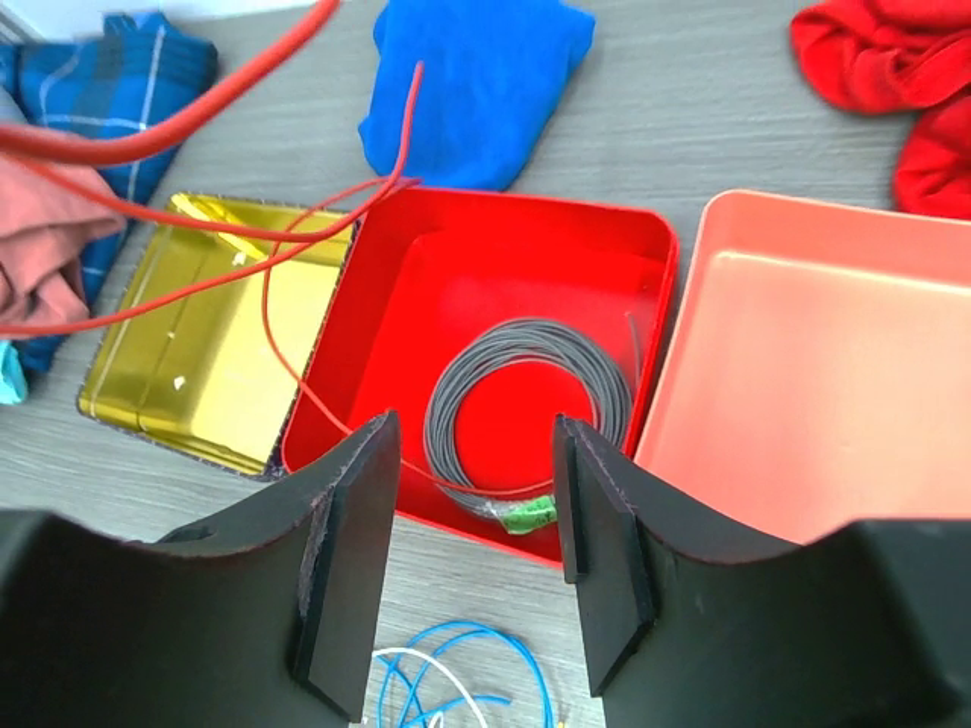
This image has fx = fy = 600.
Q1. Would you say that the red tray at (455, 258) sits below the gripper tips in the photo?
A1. no

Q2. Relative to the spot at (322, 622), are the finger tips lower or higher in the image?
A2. higher

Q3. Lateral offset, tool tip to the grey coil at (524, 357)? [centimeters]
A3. 2.4 centimeters right

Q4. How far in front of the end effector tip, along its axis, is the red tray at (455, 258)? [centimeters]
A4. 22.4 centimeters

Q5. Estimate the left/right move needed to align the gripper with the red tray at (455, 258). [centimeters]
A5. 2.0 centimeters left

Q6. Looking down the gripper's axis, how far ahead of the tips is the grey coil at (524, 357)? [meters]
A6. 0.151 meters

